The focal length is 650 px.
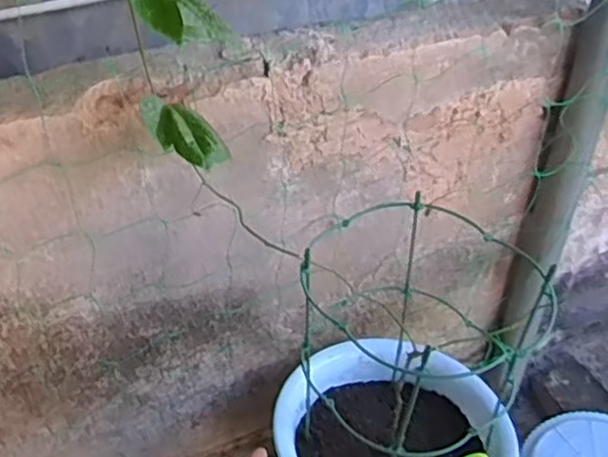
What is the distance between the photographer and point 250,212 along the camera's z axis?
87.7 cm

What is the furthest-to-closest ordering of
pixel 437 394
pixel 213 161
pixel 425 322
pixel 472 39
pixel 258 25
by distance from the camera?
pixel 258 25, pixel 425 322, pixel 437 394, pixel 472 39, pixel 213 161

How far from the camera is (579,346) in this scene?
1.398m

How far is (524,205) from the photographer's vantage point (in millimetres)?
1087

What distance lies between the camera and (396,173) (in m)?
0.962

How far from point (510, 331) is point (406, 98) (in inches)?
23.08

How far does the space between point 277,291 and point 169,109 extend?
40.6 centimetres

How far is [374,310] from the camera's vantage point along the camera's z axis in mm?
1117

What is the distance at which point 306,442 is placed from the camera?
101.2 cm

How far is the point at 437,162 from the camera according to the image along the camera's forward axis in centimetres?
98.5

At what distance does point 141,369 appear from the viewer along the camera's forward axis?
3.234 feet

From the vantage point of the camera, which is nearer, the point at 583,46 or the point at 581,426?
the point at 583,46

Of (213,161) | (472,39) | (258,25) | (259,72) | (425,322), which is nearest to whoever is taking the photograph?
(213,161)

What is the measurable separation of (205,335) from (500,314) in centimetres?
56.0

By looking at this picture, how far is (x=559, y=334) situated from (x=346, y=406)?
539 millimetres

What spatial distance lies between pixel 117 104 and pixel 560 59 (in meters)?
0.611

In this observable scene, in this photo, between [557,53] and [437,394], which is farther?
[437,394]

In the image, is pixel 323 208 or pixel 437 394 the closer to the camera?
pixel 323 208

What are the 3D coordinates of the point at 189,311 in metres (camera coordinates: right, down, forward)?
(-0.171, 0.124, 0.955)

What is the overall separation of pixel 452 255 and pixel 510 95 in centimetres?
28.6

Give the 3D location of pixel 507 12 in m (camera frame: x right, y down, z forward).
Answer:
(0.279, -0.300, 0.938)

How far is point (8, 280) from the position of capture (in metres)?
0.795

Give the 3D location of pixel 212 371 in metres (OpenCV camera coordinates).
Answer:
(-0.149, 0.233, 1.046)
